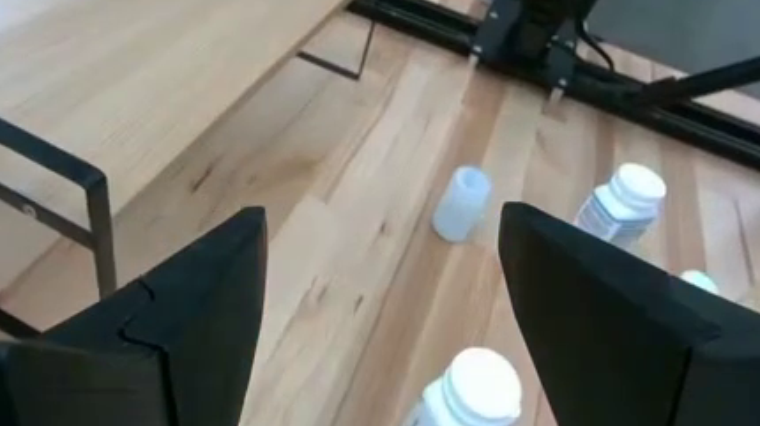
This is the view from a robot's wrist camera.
- If the rule is 'grab the white bottle at [469, 409] unless it is farther from the camera than the small bottle at [460, 207]', should the white bottle at [469, 409] be grabbed?
- yes
- If a ripple spread out evenly in all directions from the camera, which object would it pass first, the white bottle at [469, 409] or the small bottle at [460, 207]?
- the white bottle
